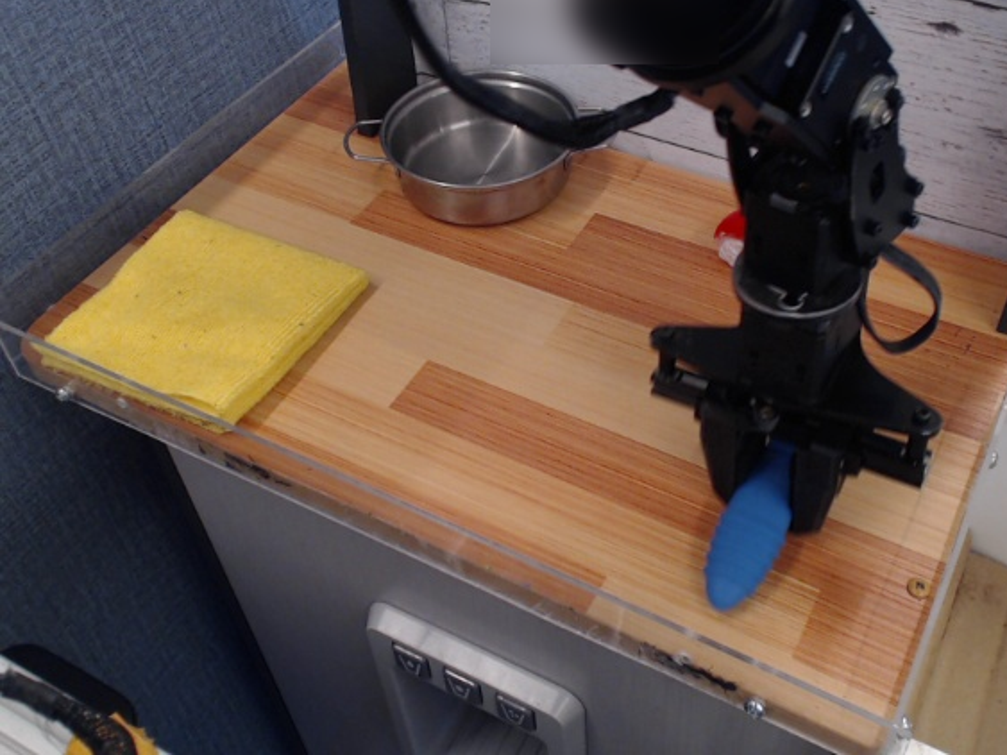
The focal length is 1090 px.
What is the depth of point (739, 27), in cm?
22.0
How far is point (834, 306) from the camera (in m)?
0.33
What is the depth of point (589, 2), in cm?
25.4
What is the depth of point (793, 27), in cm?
22.5
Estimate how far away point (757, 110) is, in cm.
26.5
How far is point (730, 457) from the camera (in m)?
0.39
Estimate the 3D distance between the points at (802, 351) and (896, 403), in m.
0.04
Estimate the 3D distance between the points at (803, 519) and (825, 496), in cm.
1.9
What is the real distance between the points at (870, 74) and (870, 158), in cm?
2.4
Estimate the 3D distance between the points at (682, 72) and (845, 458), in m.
0.18
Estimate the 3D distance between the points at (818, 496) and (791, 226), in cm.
11.1
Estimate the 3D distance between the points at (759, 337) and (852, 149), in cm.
8.3
